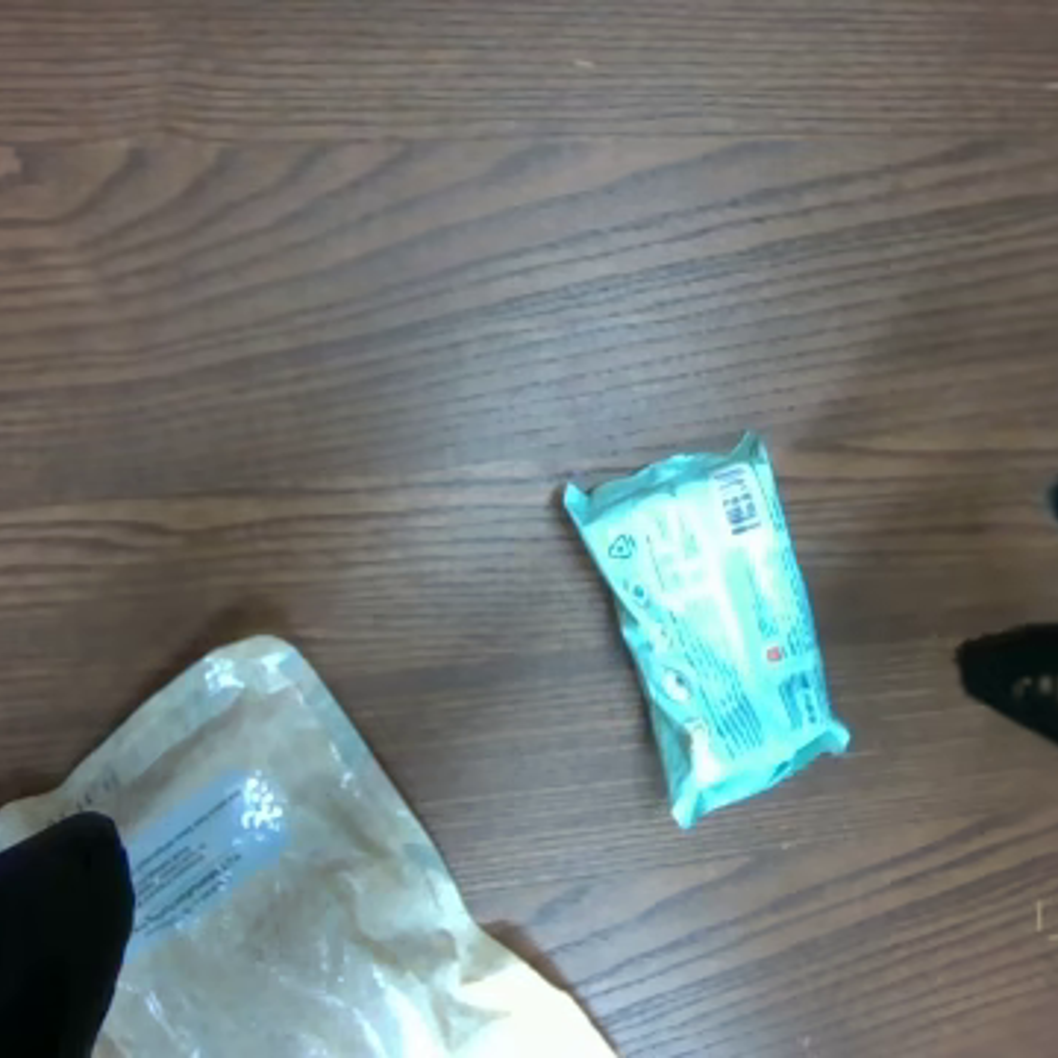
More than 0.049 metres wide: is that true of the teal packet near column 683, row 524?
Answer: yes
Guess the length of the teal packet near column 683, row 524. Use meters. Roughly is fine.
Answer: around 0.13 metres
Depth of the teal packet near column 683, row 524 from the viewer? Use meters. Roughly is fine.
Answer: Its depth is about 0.35 metres.
